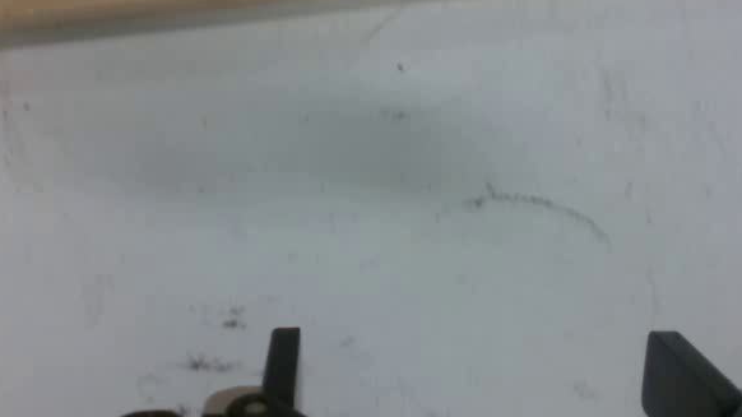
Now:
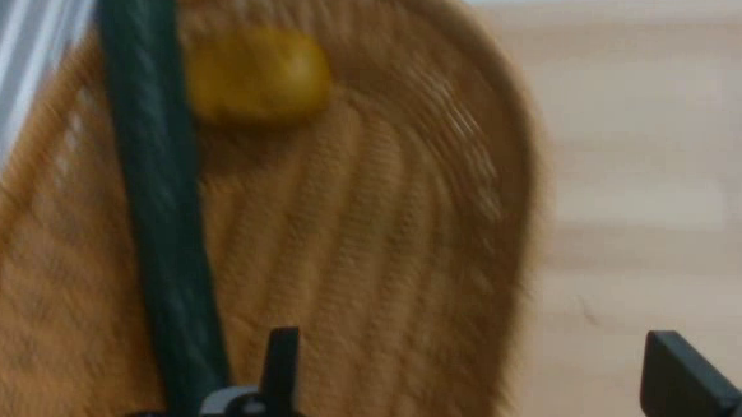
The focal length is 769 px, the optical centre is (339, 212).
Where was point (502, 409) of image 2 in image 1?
out of view
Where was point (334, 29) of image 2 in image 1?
out of view
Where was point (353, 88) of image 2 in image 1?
out of view
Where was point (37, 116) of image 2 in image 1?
out of view
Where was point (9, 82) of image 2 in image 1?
out of view
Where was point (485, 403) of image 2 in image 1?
out of view
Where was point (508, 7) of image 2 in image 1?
out of view
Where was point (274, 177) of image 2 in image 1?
out of view
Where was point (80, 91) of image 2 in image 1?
out of view
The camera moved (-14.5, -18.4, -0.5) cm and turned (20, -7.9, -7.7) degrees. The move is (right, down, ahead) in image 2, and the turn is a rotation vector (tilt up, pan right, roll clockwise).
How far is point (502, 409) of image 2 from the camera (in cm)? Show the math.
Match in image 1: out of view, so can't triangulate
Estimated depth ≈ 31.2 cm
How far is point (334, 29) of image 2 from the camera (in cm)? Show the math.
Match in image 1: out of view, so can't triangulate
Estimated depth ≈ 41.6 cm
